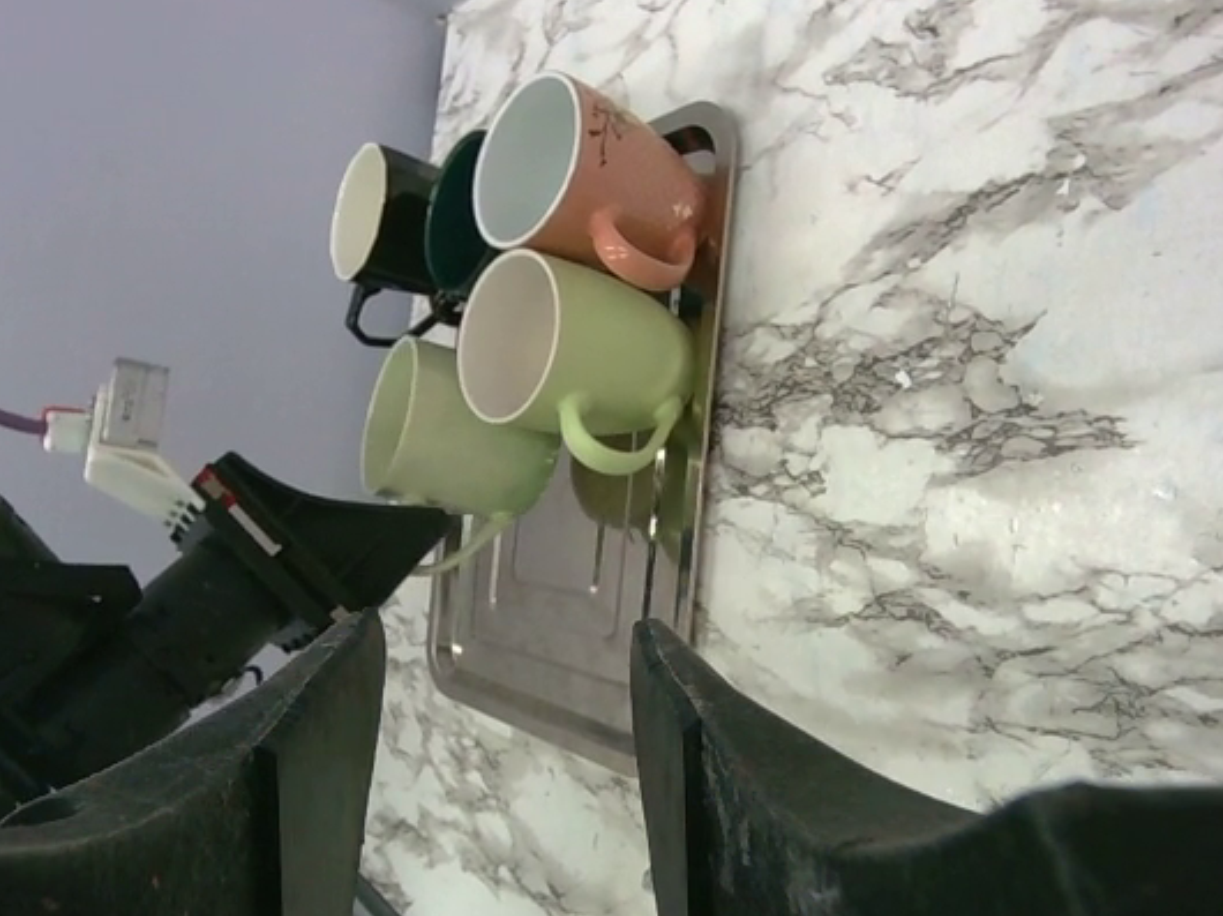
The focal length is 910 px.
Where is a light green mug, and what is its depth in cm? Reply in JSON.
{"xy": [568, 354], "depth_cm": 39.8}
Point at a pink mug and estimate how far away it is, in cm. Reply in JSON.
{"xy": [580, 181], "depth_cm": 39.5}
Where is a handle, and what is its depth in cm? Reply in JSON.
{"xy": [614, 462], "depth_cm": 40.5}
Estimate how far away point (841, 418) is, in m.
0.390
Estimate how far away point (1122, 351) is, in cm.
29.9
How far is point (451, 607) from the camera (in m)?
0.644
